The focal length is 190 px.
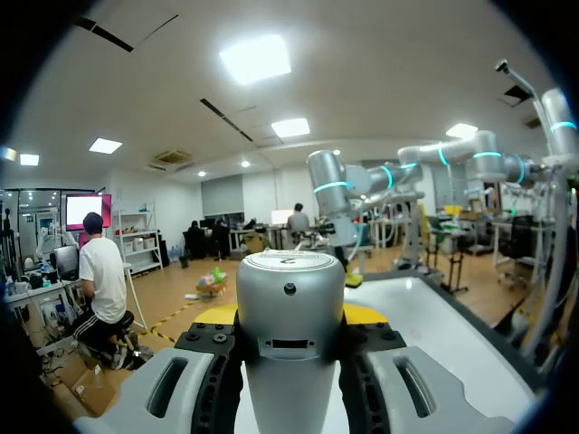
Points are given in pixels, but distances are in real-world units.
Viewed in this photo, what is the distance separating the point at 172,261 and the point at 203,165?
2.754 m

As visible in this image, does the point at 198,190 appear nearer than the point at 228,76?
No

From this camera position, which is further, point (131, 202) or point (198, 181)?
point (198, 181)

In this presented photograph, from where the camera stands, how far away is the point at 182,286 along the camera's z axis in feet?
9.195

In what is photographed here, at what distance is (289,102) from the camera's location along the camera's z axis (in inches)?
91.26

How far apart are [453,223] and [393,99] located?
3109 millimetres

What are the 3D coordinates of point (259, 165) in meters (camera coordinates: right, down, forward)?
(-0.932, -1.568, 4.879)

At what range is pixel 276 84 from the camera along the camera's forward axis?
186.3cm

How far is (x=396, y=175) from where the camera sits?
2.287 ft

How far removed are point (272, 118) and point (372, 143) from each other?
7.662 feet

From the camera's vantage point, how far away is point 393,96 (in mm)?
2009

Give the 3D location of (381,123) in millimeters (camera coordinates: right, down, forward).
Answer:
(1605, -1857, 2926)

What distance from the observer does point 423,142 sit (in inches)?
135.68

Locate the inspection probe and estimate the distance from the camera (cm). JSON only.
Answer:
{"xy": [289, 308], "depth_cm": 6.9}

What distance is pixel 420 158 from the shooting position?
66.2 cm

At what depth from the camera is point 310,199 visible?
16.811 ft

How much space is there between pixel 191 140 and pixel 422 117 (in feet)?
13.937

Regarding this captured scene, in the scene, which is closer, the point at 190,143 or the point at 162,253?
the point at 190,143
